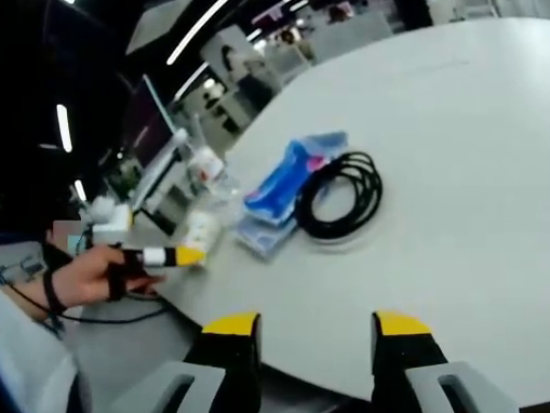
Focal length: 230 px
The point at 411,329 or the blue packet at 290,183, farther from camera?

The blue packet at 290,183.

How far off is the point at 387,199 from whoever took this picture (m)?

0.222 m.

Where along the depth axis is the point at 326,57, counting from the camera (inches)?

40.1 in.

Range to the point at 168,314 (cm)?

36.0 cm.

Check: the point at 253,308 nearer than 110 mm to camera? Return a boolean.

False

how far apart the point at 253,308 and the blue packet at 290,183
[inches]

6.8 in.

